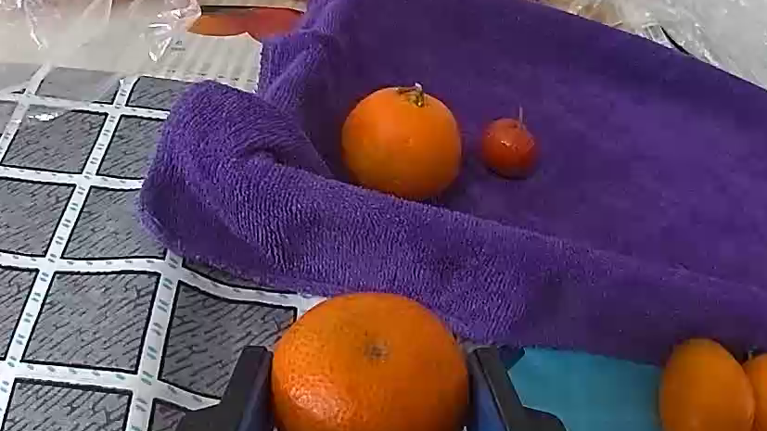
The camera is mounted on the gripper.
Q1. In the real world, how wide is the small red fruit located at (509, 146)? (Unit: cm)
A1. approximately 2.4 cm

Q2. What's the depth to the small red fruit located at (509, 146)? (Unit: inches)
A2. approximately 8.6 in

